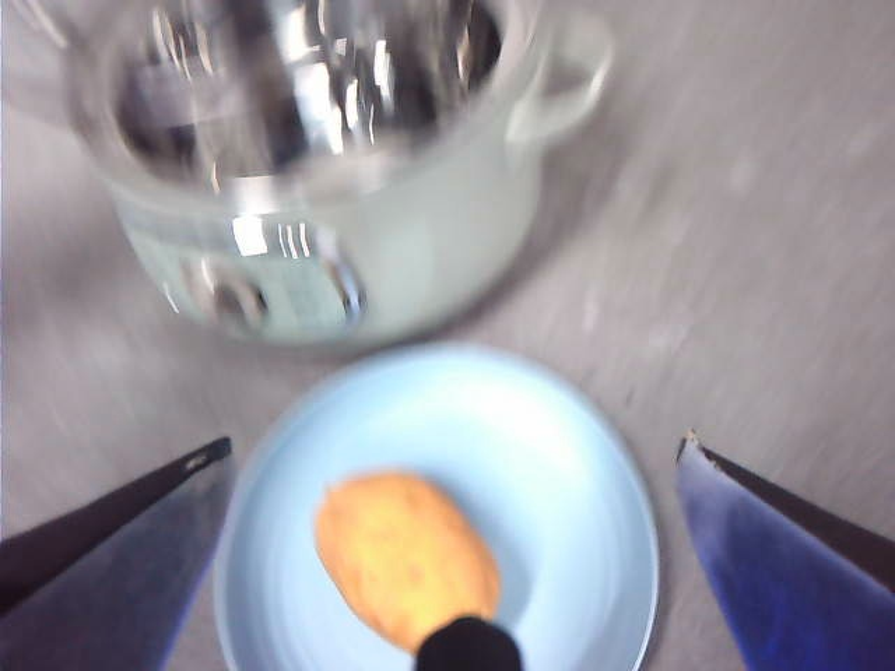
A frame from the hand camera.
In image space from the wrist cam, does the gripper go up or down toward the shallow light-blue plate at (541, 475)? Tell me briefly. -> It's down.
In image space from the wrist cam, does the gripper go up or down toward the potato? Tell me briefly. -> It's down.
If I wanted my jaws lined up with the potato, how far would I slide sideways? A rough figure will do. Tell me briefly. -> Roughly 2 cm left.
